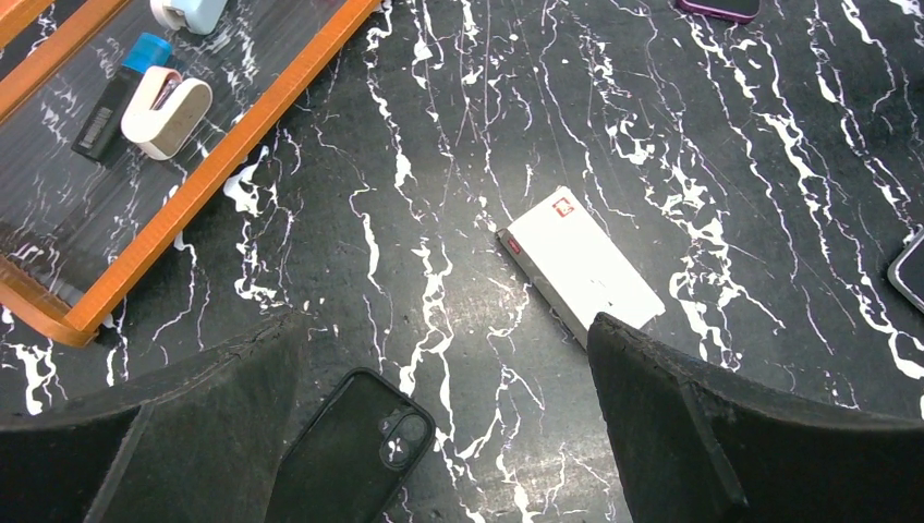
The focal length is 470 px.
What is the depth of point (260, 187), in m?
0.366
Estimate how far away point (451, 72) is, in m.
0.394
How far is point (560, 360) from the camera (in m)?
0.342
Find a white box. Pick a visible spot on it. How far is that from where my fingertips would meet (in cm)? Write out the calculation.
Where the fingertips would meet: at (445, 322), depth ≈ 14.9 cm
White box: at (579, 267), depth ≈ 32.3 cm
Forward = object depth - fingertip depth = 32.3 - 14.9 = 17.4 cm
Right of the fingertips ≈ 8.9 cm
Down from the fingertips ≈ -1.7 cm
Distance = √(forward² + right² + down²) = √(17.4² + 8.9² + (-1.7)²) = 19.6 cm
